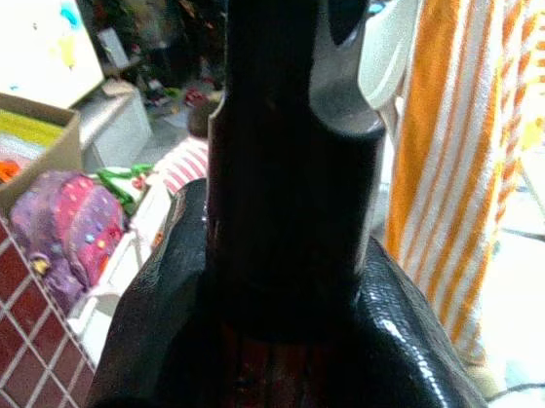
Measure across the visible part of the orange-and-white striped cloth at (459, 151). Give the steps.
True span ≈ 22.1 cm
Endpoints: (398, 142), (517, 161)
Span in the image = √((517 − 398)² + (161 − 142)²) = 121 px
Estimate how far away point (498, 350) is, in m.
0.810
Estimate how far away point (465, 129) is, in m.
0.630
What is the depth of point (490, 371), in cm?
77.9
